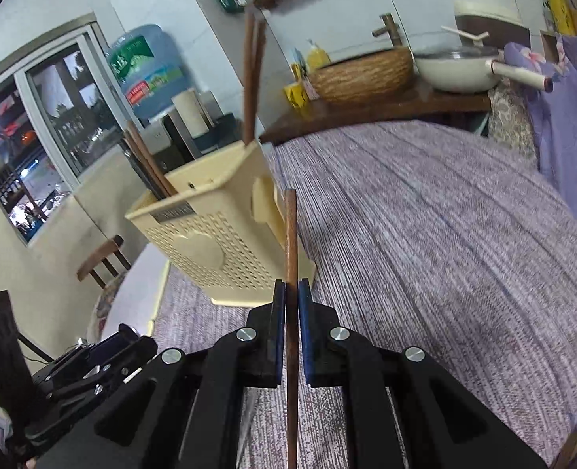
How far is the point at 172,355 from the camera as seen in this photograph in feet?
0.206

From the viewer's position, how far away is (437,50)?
43.9cm

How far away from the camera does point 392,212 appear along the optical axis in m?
0.279

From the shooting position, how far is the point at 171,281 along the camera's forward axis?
1.200ft

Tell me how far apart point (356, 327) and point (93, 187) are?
3.475ft

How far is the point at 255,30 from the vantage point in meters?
0.135

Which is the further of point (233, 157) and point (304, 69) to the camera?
point (304, 69)

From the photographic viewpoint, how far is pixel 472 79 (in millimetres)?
386

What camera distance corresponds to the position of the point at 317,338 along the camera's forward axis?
3.08 inches

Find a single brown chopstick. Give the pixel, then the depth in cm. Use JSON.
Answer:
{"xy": [290, 238], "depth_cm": 14.1}

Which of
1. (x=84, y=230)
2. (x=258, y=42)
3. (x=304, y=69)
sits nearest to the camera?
(x=258, y=42)

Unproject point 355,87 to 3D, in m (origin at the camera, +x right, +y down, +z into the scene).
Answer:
(0.197, -0.427, 0.599)

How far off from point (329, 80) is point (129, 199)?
920mm

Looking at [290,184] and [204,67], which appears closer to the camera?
[290,184]

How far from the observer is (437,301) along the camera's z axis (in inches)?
7.02

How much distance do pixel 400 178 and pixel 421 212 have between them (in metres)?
0.082

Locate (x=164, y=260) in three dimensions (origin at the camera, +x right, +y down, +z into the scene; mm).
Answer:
(-240, 52, 427)

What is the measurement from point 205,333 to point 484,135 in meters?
0.783
